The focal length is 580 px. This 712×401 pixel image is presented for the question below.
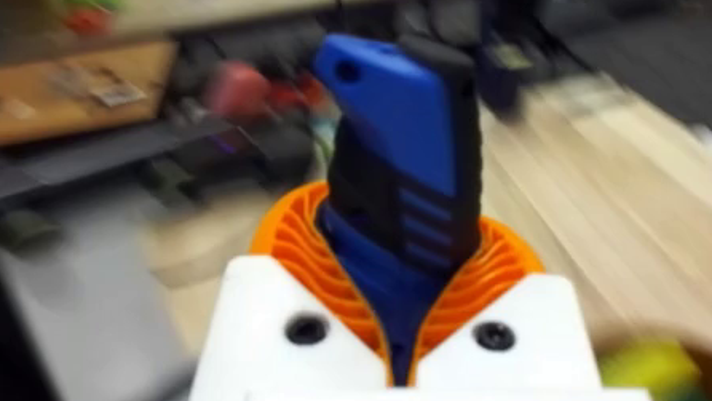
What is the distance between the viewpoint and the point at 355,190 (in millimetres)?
149

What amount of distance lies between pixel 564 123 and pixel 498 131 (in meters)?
0.079

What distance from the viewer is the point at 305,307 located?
0.120 meters

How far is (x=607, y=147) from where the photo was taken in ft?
2.101

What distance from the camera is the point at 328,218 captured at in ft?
0.513

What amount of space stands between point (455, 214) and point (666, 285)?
1.412 ft

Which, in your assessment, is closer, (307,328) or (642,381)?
(307,328)

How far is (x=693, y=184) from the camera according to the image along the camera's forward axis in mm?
573

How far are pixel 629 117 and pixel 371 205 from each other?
2.063 feet

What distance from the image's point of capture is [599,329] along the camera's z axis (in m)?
0.466

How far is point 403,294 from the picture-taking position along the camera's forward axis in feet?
0.494

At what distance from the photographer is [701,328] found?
1.484 ft

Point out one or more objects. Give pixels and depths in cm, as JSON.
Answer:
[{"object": "blue screwdriver", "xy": [404, 162], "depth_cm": 14.0}]

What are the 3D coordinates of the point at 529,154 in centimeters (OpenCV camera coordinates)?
(19.8, -5.3, 65.7)

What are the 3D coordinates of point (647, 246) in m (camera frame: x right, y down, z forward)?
(0.267, 0.043, 0.525)
